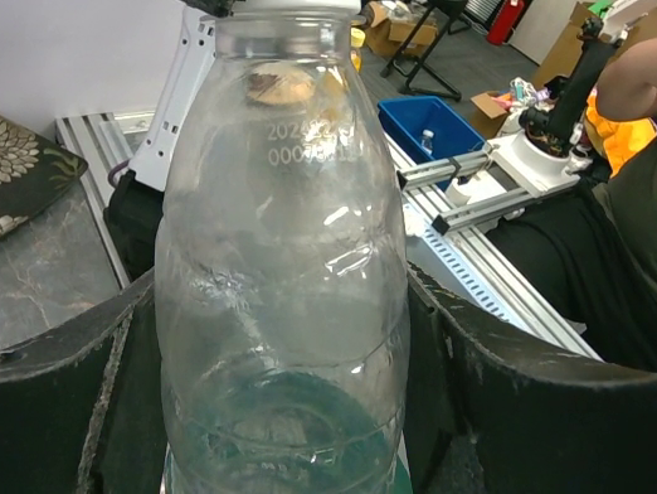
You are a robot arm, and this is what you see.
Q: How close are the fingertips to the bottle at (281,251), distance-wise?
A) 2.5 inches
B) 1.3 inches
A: A)
